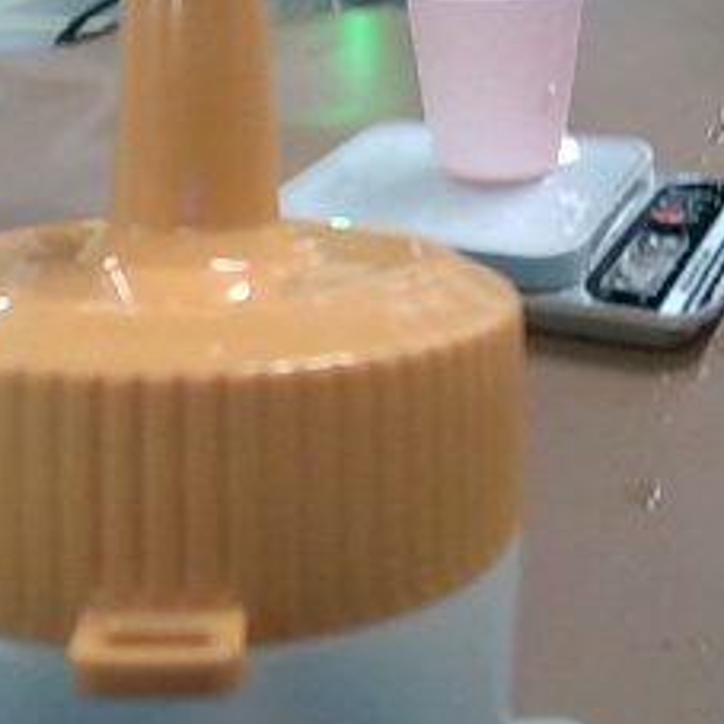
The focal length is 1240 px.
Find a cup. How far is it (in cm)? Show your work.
Position in the image: (492, 23)
Edge pixels: (419, 73), (572, 73)
Span in pixels = 572 − 419 = 153 px
True span ≈ 6.4 cm
Distance from the camera = focal length × true span / span in pixels = 1240 × 6.4 / 153 = 51.9 cm
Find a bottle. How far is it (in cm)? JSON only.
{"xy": [186, 438], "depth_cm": 7.3}
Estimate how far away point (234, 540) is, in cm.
7.4
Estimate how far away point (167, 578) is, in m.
0.073
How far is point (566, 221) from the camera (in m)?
0.490
